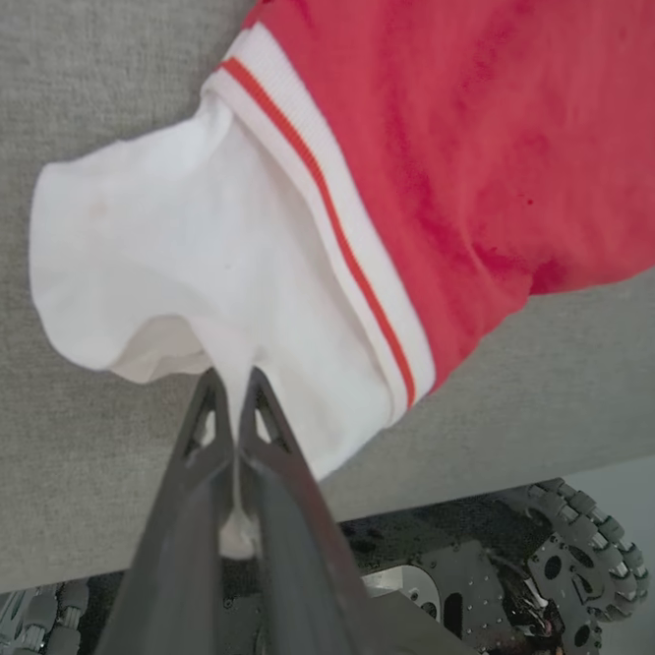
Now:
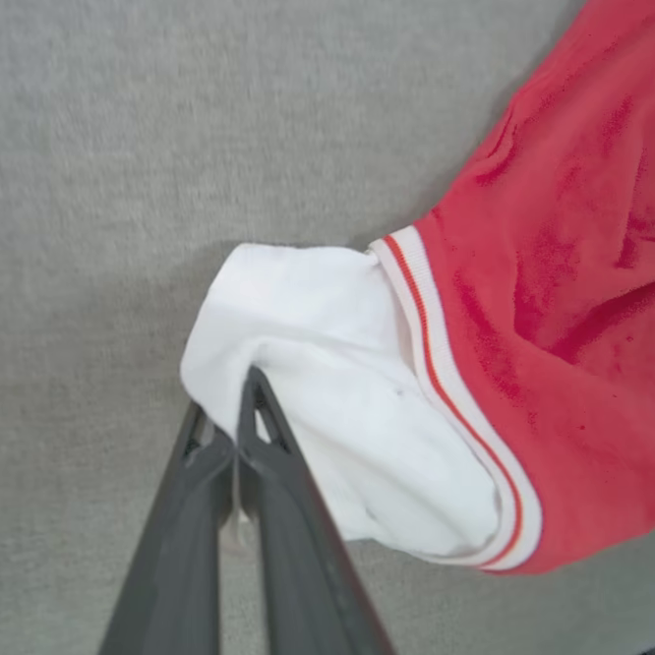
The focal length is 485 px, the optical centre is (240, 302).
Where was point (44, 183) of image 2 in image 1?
out of view
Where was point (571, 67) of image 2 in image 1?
out of view
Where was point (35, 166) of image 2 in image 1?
out of view
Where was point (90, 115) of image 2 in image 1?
out of view
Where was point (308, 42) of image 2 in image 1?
out of view
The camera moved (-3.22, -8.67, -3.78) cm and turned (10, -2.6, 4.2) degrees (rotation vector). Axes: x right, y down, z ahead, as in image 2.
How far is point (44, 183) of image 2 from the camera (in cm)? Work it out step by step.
Match in image 1: out of view, so can't triangulate
Depth ~ 14.3 cm
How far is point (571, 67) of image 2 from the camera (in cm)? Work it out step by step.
Match in image 1: out of view, so can't triangulate
Depth ~ 20.0 cm
